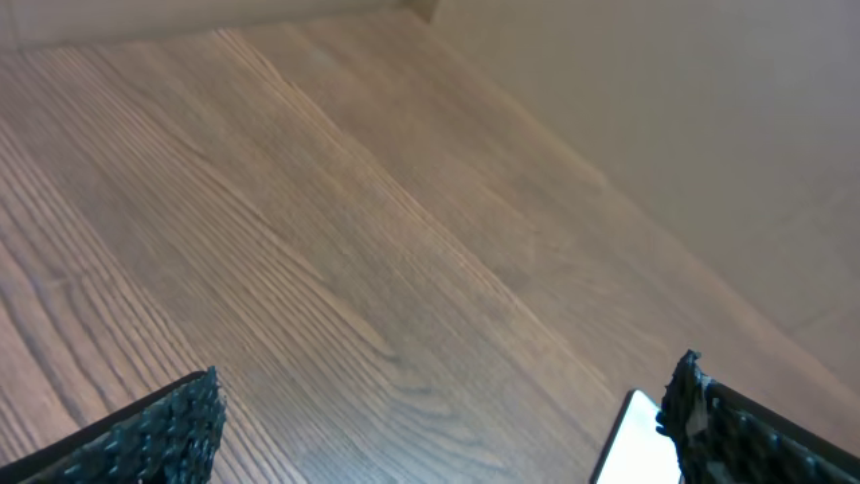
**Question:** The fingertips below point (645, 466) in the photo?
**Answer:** no

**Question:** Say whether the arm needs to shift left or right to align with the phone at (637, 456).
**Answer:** right

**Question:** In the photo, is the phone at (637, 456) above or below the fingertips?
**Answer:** below

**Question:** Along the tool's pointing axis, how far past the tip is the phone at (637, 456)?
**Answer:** 216 millimetres

